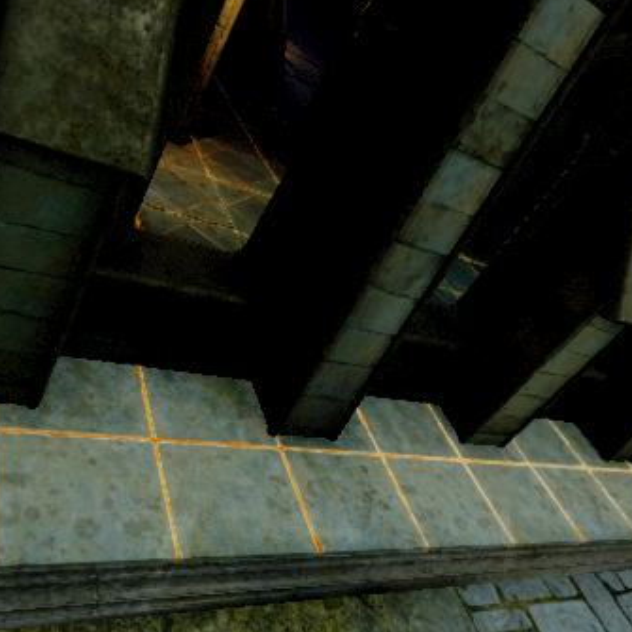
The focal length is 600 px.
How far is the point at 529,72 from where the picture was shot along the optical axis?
157 inches

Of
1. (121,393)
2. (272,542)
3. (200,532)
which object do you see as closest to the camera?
(200,532)

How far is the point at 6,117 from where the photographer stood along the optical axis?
254 cm

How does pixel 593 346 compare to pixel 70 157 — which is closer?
pixel 70 157

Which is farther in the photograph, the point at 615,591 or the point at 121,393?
the point at 615,591

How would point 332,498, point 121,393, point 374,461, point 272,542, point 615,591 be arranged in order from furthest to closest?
point 615,591 → point 374,461 → point 332,498 → point 121,393 → point 272,542

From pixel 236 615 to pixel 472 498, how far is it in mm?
2787

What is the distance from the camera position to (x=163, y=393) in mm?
4749

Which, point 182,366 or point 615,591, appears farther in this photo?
point 615,591

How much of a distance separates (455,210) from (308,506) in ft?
8.10

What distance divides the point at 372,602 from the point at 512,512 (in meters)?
2.05

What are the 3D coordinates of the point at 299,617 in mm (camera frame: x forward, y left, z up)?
(4194, 133, -2128)

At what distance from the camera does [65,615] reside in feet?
11.0

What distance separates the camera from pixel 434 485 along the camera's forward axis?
18.8 ft

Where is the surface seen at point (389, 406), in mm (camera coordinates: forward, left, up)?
(6353, -739, -951)

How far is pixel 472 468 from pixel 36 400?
14.1 feet

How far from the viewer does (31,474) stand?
3.60 meters

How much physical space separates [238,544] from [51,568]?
124cm

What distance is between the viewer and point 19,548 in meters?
3.22

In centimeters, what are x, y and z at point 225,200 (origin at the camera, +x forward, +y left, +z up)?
(672, 104, 128)

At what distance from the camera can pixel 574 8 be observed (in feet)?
12.6

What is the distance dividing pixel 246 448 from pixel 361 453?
1220 millimetres

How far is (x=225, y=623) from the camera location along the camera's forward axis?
3869 millimetres
